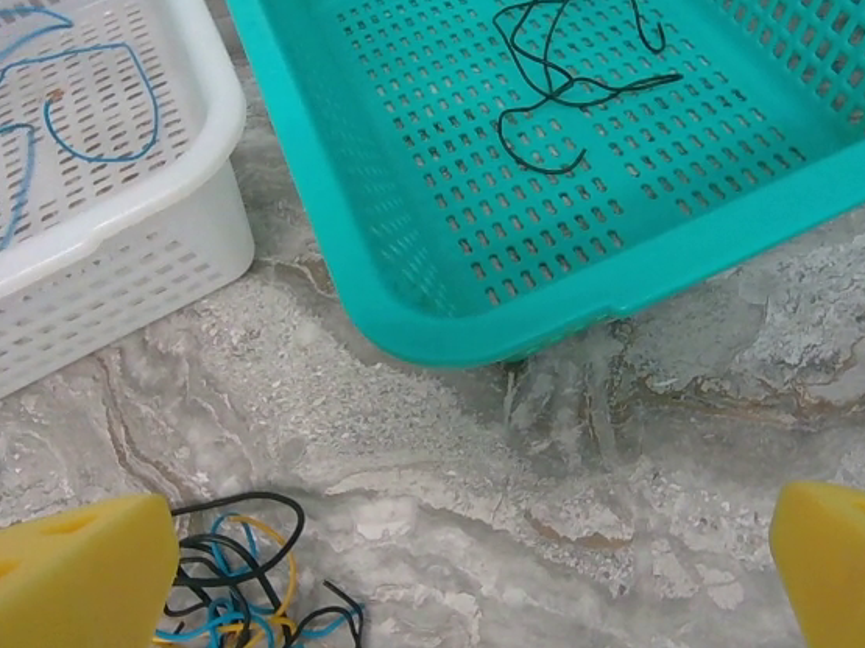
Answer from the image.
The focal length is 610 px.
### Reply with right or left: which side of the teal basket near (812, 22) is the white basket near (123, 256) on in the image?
left

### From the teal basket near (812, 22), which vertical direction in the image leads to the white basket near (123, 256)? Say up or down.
down

